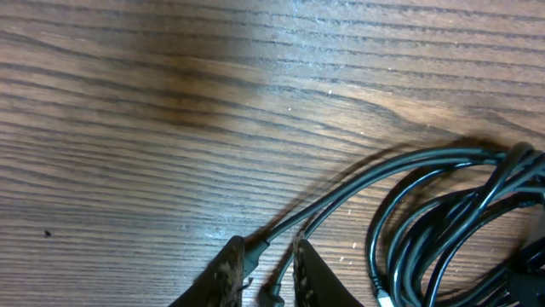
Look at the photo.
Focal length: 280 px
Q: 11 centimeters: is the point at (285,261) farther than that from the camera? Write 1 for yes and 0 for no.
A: 1
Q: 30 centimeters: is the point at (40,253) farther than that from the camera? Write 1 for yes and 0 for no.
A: 0
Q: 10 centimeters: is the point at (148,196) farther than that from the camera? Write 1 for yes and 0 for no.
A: 1
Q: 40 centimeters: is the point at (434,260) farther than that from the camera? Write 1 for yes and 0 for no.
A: 0
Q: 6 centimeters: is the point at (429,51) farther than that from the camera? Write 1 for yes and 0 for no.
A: 1
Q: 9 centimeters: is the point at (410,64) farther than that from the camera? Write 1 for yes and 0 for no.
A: 1
